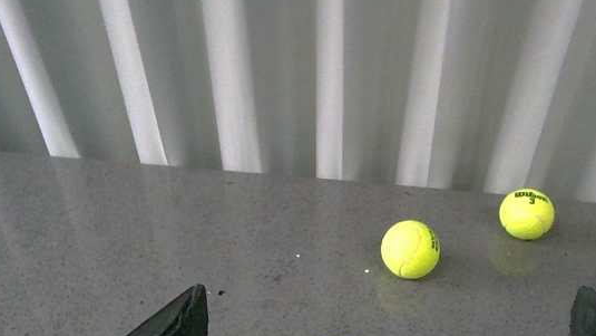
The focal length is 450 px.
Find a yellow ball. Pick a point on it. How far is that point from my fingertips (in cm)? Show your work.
Where the fingertips would meet: pixel (384, 304), depth ≈ 10.2 cm
Yellow ball: pixel (527, 214), depth ≈ 56.5 cm
Forward = object depth - fingertip depth = 56.5 - 10.2 = 46.3 cm
Right of the fingertips ≈ 22.3 cm
Down from the fingertips ≈ -1.6 cm
Distance = sqrt(forward^2 + right^2 + down^2) = sqrt(46.3^2 + 22.3^2 + (-1.6)^2) = 51.4 cm
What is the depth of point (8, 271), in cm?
49.8
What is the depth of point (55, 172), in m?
0.702
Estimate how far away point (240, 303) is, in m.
0.473
